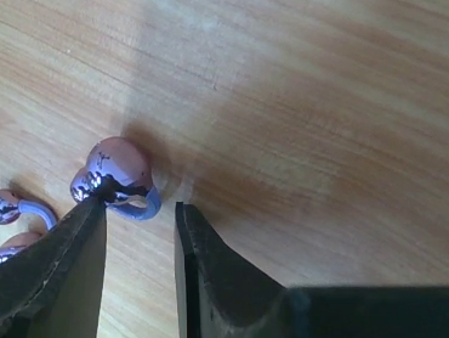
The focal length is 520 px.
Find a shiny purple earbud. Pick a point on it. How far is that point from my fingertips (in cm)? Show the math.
Where the fingertips would meet: pixel (139, 211), depth ≈ 14.9 cm
Shiny purple earbud: pixel (113, 178), depth ≈ 14.2 cm
Ahead = object depth - fingertip depth = 14.2 - 14.9 = -0.7 cm
Right of the fingertips ≈ -0.7 cm
Down from the fingertips ≈ -1.0 cm
Straight-line distance = √(ahead² + right² + down²) = √((-0.7)² + (-0.7)² + (-1.0)²) = 1.4 cm
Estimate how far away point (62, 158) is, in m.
0.166
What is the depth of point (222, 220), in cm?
14.5
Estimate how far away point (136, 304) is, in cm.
18.4
